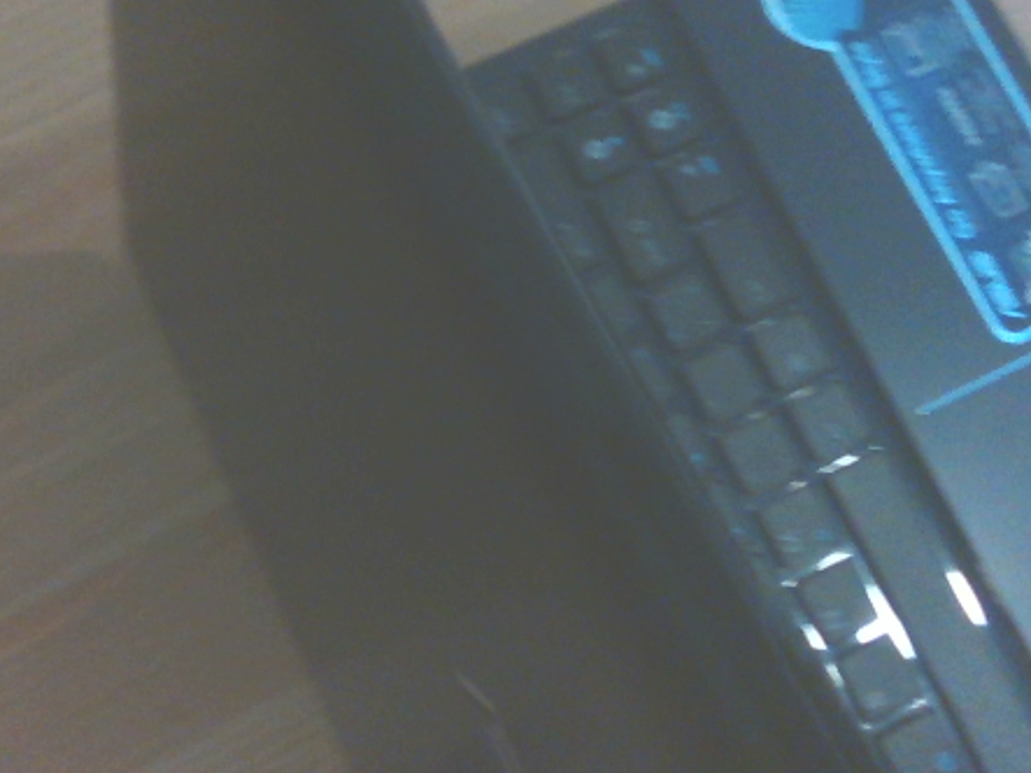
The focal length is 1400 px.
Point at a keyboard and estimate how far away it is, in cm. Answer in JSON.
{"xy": [743, 406], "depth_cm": 33.5}
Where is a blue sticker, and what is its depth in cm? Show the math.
Pixel: (941, 77)
Edge pixels: (891, 160), (1015, 82)
Size in pixels = √((1015 − 891)² + (160 − 82)²) = 146 px
Physical size ≈ 3.8 cm
Distance from the camera = focal length × physical size / size in pixels = 1400 × 3.8 / 146 = 36.4 cm
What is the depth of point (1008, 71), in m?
0.353
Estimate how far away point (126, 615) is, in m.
0.332
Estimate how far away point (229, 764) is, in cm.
32.4
